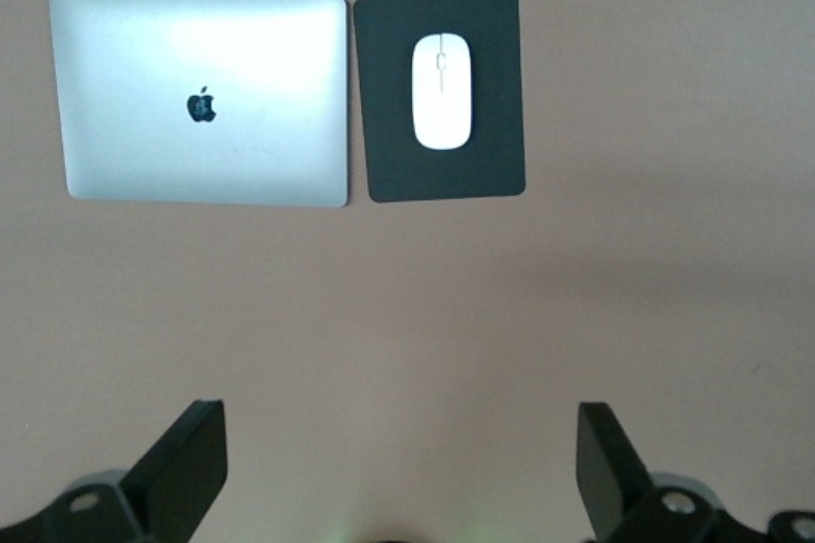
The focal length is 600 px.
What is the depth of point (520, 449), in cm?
68.5
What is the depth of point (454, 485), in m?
0.70
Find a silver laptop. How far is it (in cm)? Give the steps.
Location: (202, 99)
Edges: (59, 97), (346, 101)
Span in pixels = √((346 - 59)² + (101 - 97)²) = 287 px
Real span ≈ 30.6 cm
Depth = focal length × real span / span in pixels = 600 × 30.6 / 287 = 64.0 cm
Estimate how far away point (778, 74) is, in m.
0.59
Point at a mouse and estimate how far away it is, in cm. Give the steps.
Location: (442, 57)
Edges: (442, 33), (442, 148)
Span in pixels = 148 - 33 = 115 px
Real span ≈ 11.4 cm
Depth = focal length × real span / span in pixels = 600 × 11.4 / 115 = 59.5 cm
